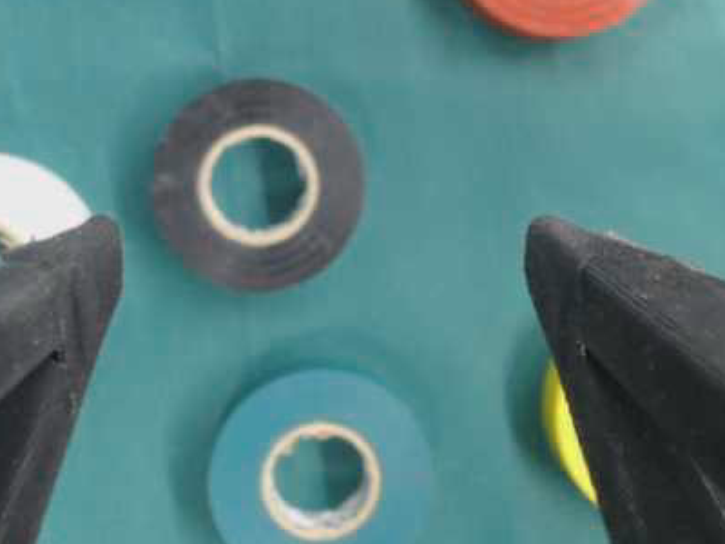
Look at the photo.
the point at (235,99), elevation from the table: 1.6 cm.
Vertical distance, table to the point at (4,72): 0.0 cm.
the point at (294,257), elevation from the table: 1.7 cm.
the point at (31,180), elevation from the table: 1.8 cm.
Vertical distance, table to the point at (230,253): 1.7 cm.
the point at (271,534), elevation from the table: 1.6 cm.
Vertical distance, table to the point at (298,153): 1.7 cm.
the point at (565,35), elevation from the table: 1.7 cm.
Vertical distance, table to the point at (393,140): 0.0 cm.
